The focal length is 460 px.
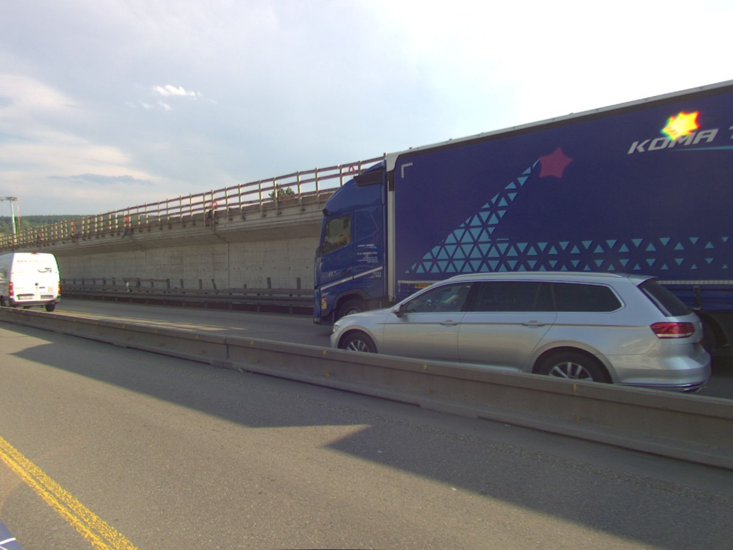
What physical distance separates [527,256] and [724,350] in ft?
13.4

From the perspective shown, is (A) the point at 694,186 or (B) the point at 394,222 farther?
(B) the point at 394,222

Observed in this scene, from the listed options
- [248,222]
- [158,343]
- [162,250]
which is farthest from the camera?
[162,250]

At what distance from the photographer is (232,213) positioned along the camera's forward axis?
23.7 meters

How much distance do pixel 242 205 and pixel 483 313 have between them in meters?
19.5

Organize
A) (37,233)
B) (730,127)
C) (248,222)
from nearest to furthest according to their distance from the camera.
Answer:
(730,127) → (248,222) → (37,233)

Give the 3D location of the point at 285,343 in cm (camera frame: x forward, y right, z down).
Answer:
(1002, -181, 147)

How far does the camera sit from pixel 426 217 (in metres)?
9.35

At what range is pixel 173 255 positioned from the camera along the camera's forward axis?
2926 centimetres

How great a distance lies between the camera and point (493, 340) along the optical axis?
5.27m

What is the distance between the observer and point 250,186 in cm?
2252

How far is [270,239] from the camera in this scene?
76.6 ft

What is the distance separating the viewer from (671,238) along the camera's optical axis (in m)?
6.96

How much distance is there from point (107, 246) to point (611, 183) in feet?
115

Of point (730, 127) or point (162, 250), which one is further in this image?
point (162, 250)

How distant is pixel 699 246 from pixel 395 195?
17.3ft

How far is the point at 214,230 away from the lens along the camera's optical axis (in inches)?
971

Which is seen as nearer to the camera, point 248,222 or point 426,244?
point 426,244

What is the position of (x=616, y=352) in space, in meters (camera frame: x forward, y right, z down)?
(4.61, 2.40, 0.73)

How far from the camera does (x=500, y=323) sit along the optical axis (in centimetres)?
527

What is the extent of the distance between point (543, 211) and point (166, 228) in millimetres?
24726

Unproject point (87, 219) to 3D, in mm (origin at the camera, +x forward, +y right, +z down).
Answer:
(34995, -22384, -4345)

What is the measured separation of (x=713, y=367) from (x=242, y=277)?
2305 centimetres
